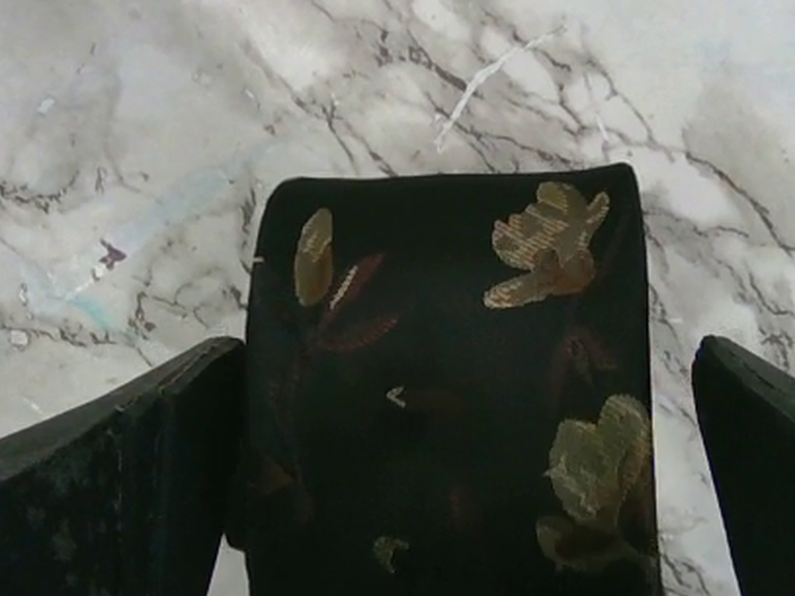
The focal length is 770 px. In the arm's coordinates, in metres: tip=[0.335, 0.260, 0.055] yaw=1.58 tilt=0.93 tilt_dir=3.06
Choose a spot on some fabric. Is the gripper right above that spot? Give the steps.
Fabric: at (446, 526)
Going straight down, the gripper lands at: (468, 357)
Error right in the image ≈ -0.006 m
Error up in the image ≈ -0.024 m
Image right, in the arm's axes = (cos(yaw), sin(yaw)) = (cos(1.58), sin(1.58)) = (-0.009, 1.000)
Image up, in the arm's axes = (-sin(yaw), cos(yaw)) = (-1.000, -0.009)
Move = error right * image right + error up * image up = -0.006 * (-0.009, 1.000) + (-0.024) * (-1.000, -0.009) = (0.024, -0.006) m
New position = tip + move = (0.335, 0.260) + (0.024, -0.006) = (0.359, 0.254) m
Length of the move = sqrt(0.024^2 + (-0.006)^2) = 0.025 m
Lined up (within 0.02 m)? 0.025 >= 0.02, so no
